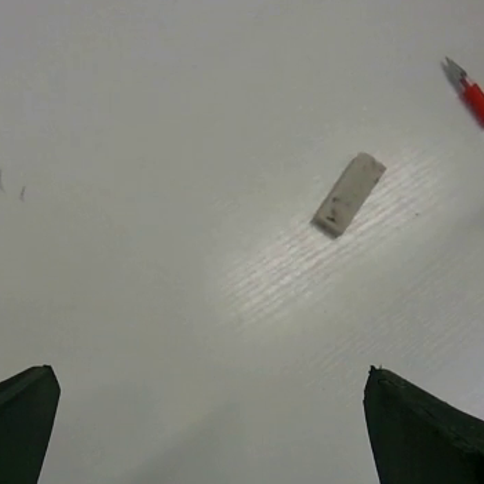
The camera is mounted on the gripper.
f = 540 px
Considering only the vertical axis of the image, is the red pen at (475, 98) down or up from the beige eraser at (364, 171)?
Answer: Up
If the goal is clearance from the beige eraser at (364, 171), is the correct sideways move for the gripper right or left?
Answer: Left
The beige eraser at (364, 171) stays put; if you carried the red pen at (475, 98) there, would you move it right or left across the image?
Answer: Left
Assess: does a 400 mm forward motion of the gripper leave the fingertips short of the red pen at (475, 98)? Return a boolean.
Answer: False
